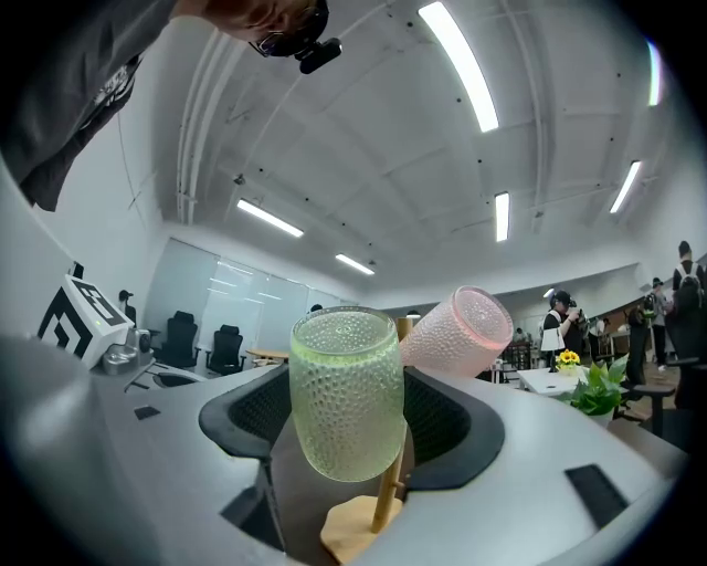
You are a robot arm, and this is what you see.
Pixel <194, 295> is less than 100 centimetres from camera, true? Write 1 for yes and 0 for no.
0
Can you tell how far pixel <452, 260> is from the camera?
It's about 396 centimetres away.
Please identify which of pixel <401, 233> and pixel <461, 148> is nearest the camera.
Pixel <461, 148> is nearer.
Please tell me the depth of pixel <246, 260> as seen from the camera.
About 320 centimetres.
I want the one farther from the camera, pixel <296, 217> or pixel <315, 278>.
Pixel <315, 278> is deeper.
